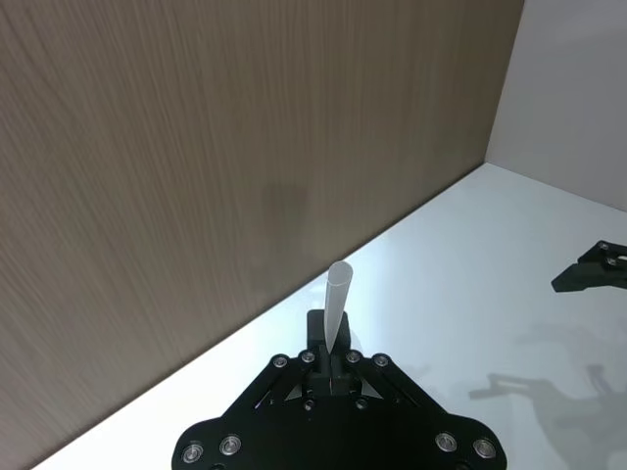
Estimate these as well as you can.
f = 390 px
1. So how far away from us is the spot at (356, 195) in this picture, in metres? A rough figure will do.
Roughly 0.51 m from the viewpoint.
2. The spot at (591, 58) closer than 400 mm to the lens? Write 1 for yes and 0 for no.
0
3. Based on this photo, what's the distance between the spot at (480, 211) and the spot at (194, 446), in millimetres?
Estimated: 650 mm.
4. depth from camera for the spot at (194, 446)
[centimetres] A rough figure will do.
Looks like 9 cm.
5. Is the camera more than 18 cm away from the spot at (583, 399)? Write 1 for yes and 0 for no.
1
